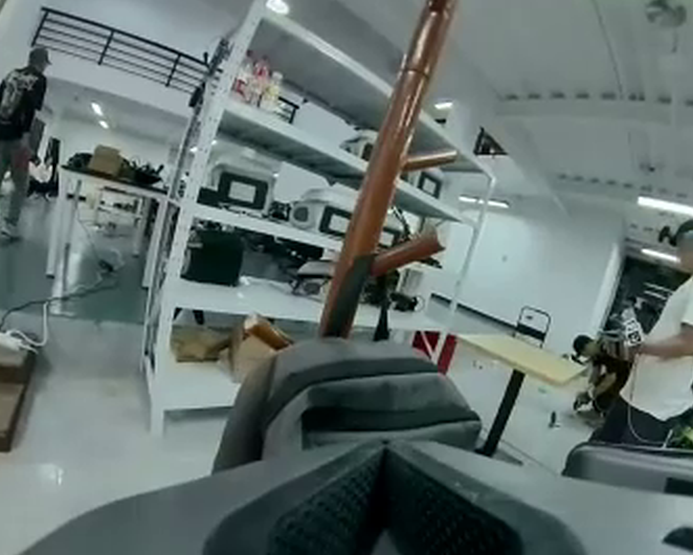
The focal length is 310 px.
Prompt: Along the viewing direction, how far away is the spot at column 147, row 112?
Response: Looks like 16.1 feet.

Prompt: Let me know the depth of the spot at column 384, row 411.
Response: That's 0.8 feet.

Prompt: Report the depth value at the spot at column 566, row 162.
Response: Its depth is about 11.5 feet.

